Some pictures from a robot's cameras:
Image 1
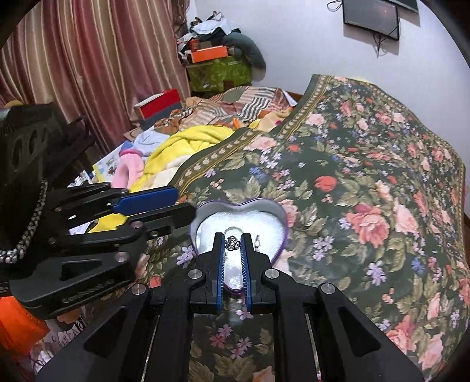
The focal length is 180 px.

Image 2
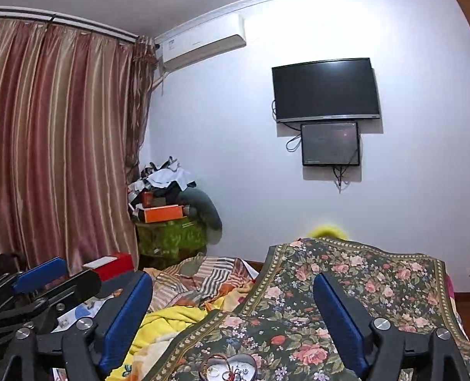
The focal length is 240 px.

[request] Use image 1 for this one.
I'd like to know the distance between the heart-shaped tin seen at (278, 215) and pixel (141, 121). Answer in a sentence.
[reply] The 3D distance between the heart-shaped tin seen at (278, 215) and pixel (141, 121) comes to 109.3 centimeters.
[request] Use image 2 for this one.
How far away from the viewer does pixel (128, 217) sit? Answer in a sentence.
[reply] The range from the camera to pixel (128, 217) is 181.9 centimeters.
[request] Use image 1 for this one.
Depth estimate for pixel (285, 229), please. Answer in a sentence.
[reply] The estimated depth of pixel (285, 229) from the camera is 16.7 centimeters.
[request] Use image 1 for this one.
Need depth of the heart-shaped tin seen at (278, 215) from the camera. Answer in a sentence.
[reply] The distance from the camera to the heart-shaped tin seen at (278, 215) is 17.8 centimeters.
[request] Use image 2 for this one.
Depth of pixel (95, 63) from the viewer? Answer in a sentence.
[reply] The scene depth at pixel (95, 63) is 165.6 centimeters.
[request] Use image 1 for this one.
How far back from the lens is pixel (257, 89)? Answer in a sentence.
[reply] The range from the camera to pixel (257, 89) is 90.9 centimeters.
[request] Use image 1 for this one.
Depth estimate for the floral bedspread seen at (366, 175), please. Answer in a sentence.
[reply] The camera sees the floral bedspread seen at (366, 175) at a depth of 20.6 centimeters.
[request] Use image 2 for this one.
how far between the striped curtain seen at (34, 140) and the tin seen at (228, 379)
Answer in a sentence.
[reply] The distance from the striped curtain seen at (34, 140) to the tin seen at (228, 379) is 180.9 centimeters.
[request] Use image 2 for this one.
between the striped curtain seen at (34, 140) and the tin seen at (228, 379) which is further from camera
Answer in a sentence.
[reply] From the camera's viewpoint, the farther of the striped curtain seen at (34, 140) and the tin seen at (228, 379) is the striped curtain.
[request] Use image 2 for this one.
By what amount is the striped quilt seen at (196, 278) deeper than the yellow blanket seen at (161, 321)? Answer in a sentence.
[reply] The depth gap between the yellow blanket seen at (161, 321) and the farther striped quilt seen at (196, 278) is 58.5 centimeters.
